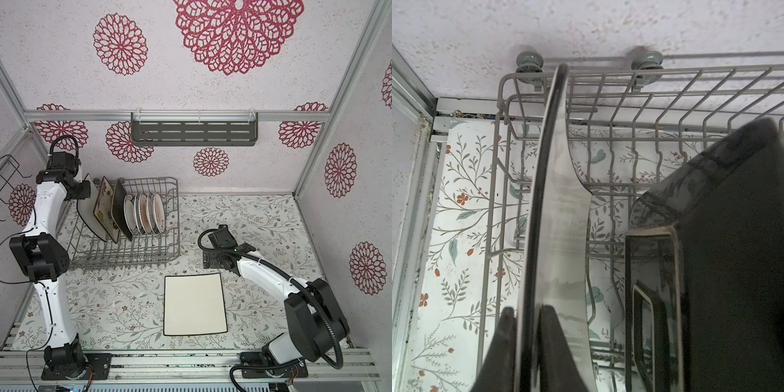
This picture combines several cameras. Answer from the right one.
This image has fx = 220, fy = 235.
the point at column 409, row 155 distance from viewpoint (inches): 11.7
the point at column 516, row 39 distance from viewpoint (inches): 8.9
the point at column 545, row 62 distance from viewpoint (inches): 10.1
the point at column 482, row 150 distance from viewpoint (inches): 11.2
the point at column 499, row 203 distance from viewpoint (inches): 10.9
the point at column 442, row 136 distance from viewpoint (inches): 11.6
